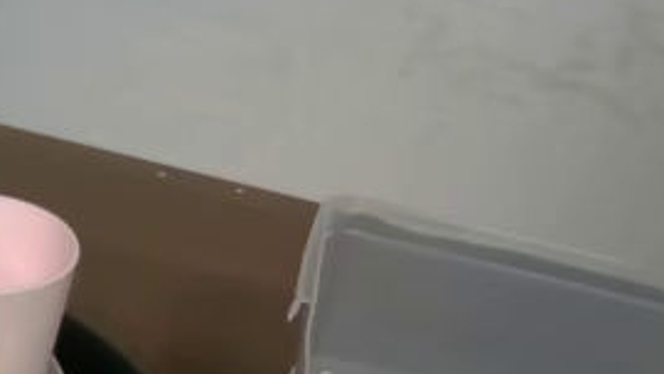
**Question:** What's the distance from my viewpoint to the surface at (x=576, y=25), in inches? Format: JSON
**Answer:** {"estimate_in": 22.7}

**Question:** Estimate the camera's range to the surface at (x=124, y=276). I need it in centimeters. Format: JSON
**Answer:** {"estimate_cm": 46.4}

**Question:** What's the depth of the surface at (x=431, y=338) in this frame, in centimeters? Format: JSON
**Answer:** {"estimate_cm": 39.9}

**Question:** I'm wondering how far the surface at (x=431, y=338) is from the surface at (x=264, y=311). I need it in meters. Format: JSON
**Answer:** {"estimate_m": 0.113}

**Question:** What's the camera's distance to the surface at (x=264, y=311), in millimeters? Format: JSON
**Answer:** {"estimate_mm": 468}

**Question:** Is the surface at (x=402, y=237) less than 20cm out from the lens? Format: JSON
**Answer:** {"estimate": false}

